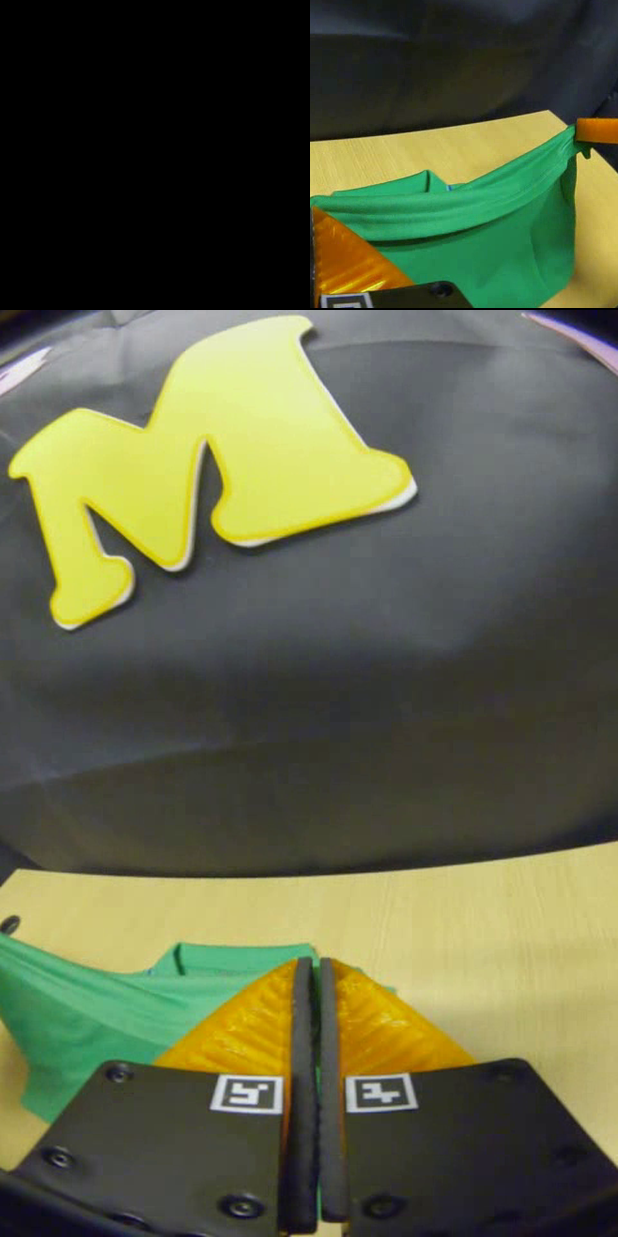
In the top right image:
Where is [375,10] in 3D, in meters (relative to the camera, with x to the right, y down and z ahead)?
(-0.092, -0.188, 0.303)

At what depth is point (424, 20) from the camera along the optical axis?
0.354m

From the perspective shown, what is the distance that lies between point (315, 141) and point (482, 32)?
1.040 feet

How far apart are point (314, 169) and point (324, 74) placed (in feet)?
0.466

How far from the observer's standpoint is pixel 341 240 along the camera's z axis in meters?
0.114

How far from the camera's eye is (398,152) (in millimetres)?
450

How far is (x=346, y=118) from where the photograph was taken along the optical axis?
401mm

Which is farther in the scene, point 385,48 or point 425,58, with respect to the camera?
point 425,58

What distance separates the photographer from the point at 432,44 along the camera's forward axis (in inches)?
15.43

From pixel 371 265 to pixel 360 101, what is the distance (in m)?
0.339

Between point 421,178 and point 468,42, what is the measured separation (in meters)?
0.231

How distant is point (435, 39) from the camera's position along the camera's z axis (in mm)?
390

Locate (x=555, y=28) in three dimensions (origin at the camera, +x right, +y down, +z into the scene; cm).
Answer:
(21.2, -25.2, 54.9)

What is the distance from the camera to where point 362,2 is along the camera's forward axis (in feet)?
0.936

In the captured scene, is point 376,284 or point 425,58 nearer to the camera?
point 376,284

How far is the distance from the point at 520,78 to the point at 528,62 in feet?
0.129

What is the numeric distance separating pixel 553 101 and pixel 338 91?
0.588 m

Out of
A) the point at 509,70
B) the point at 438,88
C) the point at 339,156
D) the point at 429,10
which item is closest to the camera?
the point at 429,10

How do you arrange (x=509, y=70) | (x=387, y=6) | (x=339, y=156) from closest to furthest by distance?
(x=387, y=6)
(x=339, y=156)
(x=509, y=70)

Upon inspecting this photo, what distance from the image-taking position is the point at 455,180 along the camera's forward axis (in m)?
0.453

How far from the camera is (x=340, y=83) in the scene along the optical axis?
0.348 m

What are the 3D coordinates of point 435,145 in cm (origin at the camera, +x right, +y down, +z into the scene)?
(-4.8, -1.7, 50.1)

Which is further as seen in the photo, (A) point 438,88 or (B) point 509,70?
(B) point 509,70
